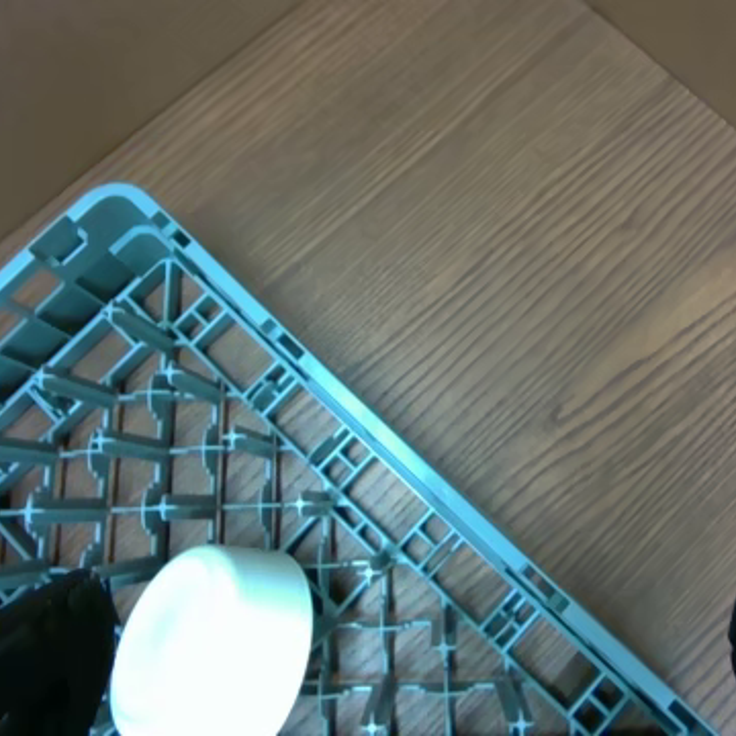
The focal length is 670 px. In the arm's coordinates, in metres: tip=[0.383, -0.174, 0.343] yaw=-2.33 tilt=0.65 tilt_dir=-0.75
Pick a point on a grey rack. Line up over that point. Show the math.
Grey rack: pixel (111, 405)
Going straight down, the gripper lands at: (428, 535)
Gap right in the image ≈ -0.217 m
Gap up in the image ≈ 0.083 m
Image right, in the arm's axes = (cos(yaw), sin(yaw)) = (cos(-2.33), sin(-2.33)) = (-0.688, -0.725)
Image up, in the arm's axes = (-sin(yaw), cos(yaw)) = (0.725, -0.688)
Move = gap right × image right + gap up × image up = -0.217 × (-0.688, -0.725) + 0.083 × (0.725, -0.688) = (0.209, 0.100) m
Goal = tip + move = (0.383, -0.174) + (0.209, 0.100) = (0.592, -0.074) m
Distance to move = √(0.209² + 0.100²) = 0.232 m
Lined up before moving (within 0.02 m)? 0.232 ≥ 0.02, so no
